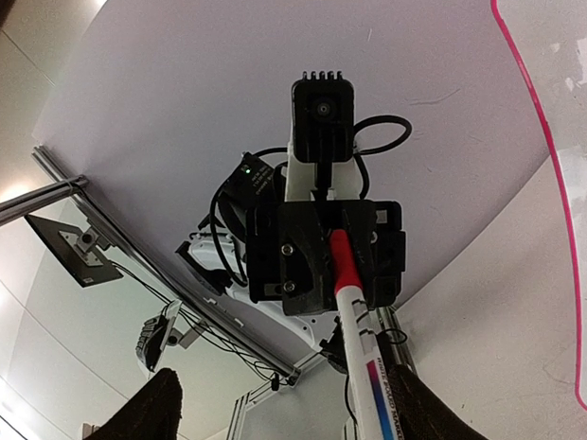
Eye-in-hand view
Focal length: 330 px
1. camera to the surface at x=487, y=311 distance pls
Approx. 47.5 centimeters.
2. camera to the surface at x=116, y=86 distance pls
Approx. 60.7 centimeters.
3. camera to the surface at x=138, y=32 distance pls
Approx. 56.8 centimeters.
